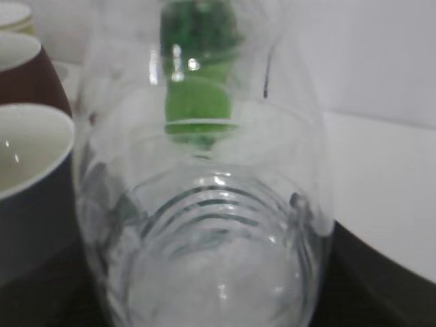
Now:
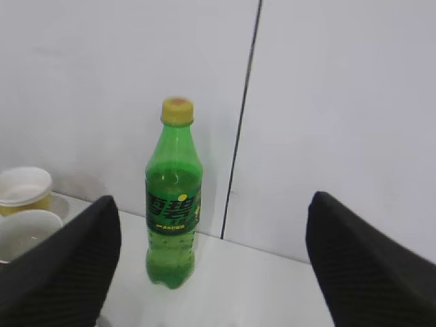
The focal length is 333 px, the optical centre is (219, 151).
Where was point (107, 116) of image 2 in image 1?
out of view
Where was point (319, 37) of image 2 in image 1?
out of view
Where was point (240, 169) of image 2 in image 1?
out of view
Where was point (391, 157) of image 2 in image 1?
out of view
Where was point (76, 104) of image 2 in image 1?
out of view
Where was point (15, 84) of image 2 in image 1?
out of view
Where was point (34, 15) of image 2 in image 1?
out of view
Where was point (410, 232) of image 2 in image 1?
out of view
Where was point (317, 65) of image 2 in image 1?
out of view
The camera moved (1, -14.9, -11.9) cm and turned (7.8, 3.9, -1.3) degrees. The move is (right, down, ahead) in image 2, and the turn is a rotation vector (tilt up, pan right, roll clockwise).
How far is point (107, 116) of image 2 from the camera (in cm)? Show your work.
In image 1: out of view, so can't triangulate
Estimated depth ≈ 45.3 cm
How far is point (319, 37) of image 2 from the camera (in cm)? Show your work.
In image 1: out of view, so can't triangulate
Estimated depth ≈ 33.7 cm
